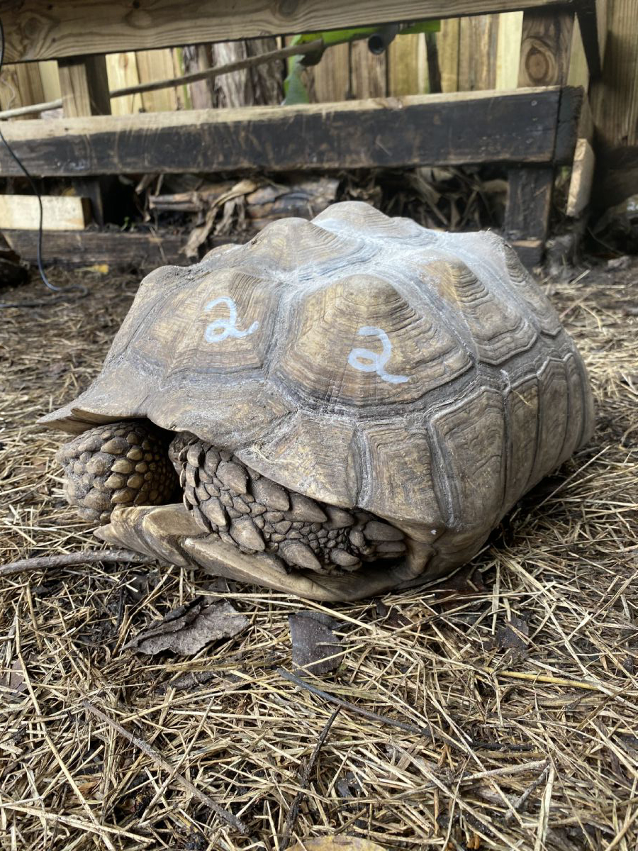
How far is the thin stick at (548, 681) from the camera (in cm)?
46.0
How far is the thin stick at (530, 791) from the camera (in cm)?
37.6
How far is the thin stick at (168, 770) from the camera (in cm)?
40.8
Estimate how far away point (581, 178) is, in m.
1.228
